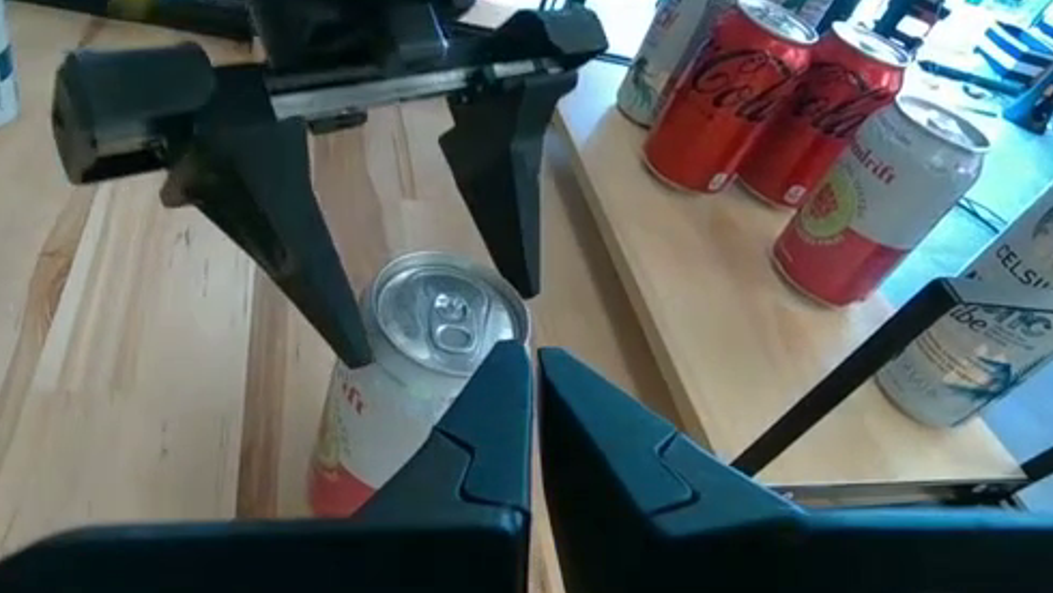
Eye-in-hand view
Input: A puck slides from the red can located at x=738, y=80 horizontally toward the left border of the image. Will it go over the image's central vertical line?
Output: yes
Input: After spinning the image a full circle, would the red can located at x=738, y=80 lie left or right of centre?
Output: right
